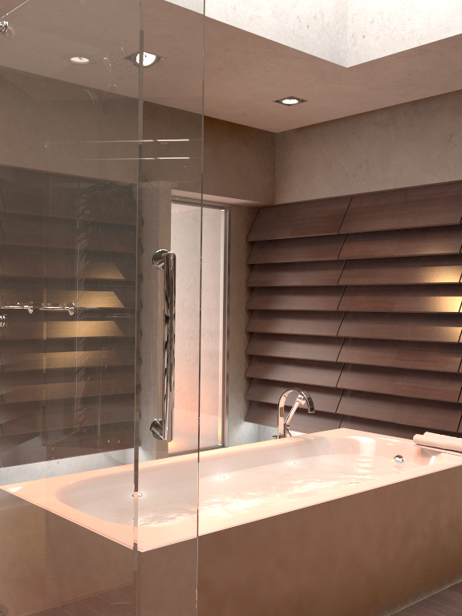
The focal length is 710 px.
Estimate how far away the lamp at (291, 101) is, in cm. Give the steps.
Edge pixels: (278, 103), (303, 99)
True size: about 16.9 cm
Size in the image = sqrt((303 - 278)^2 + (103 - 99)^2) = 25 px
Depth = focal length * true size / size in the image = 710 * 16.9 / 25 = 480.0 cm
